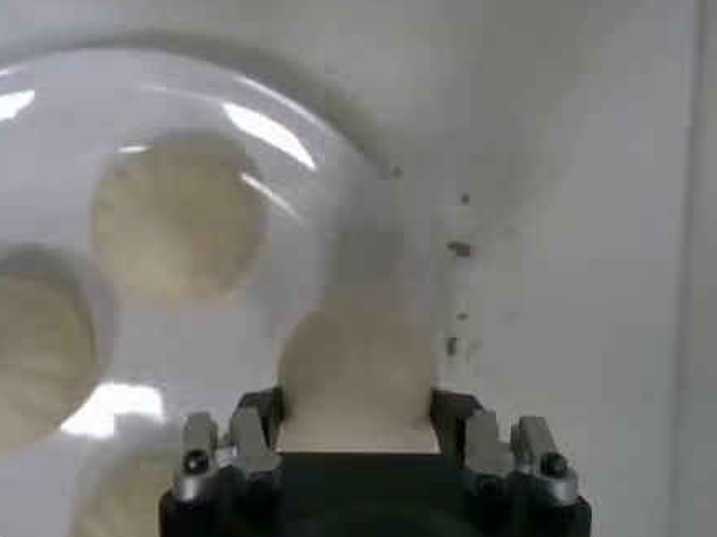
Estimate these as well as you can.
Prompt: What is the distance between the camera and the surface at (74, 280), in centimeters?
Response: 33.3

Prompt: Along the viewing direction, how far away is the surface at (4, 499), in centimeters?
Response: 32.3

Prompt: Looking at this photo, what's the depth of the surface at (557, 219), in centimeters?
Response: 41.5

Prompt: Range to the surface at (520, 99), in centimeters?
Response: 40.8

